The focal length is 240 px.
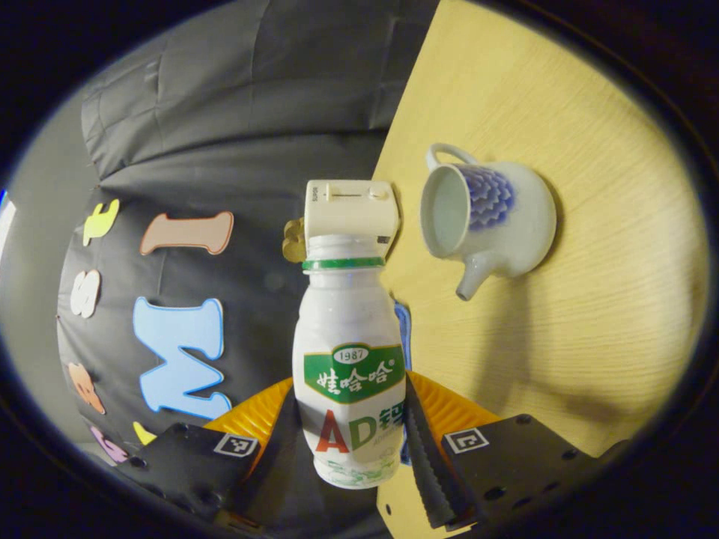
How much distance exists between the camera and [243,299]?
0.60 m

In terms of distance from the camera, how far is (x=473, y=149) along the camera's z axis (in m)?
0.22

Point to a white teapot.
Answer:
(488, 218)

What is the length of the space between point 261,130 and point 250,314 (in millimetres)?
817

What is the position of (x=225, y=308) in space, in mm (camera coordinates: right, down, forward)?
(-361, 117, 580)

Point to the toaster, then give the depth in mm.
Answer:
(352, 209), 467 mm

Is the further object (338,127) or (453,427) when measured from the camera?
(338,127)

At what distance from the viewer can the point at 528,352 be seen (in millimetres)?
145

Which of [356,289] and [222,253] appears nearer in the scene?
[356,289]

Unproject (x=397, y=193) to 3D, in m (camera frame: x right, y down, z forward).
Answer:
(0.084, -0.190, 0.508)

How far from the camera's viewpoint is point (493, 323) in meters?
0.20

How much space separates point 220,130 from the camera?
28.27 inches

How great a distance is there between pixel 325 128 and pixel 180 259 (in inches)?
31.46

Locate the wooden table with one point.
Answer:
(577, 322)

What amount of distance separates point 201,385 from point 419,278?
62.6 cm

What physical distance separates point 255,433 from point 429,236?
0.16 meters

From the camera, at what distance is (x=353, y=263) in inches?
4.01

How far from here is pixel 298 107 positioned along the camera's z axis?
735 mm

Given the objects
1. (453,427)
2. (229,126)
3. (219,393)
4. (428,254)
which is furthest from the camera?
(229,126)

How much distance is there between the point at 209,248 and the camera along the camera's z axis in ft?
2.10

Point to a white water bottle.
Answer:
[349, 351]
